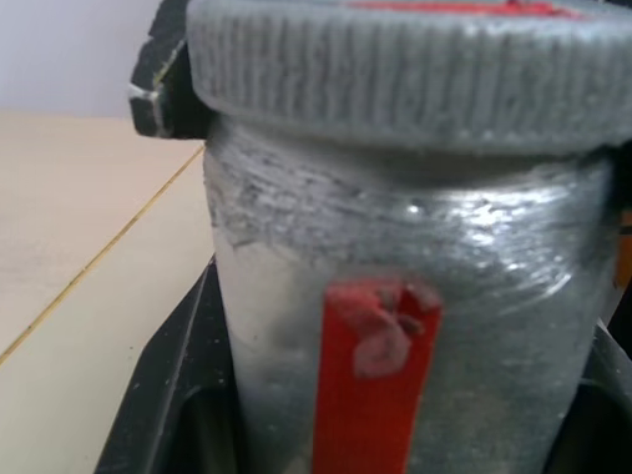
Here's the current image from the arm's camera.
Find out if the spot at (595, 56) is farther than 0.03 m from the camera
Yes
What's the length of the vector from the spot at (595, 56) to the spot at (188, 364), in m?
Around 0.058 m
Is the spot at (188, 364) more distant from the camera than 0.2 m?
No
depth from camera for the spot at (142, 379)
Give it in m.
Around 0.062 m
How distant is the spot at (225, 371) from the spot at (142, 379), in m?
Around 0.010 m
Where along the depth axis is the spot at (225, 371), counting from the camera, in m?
Around 0.062 m
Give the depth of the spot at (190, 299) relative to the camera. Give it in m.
Around 0.075 m
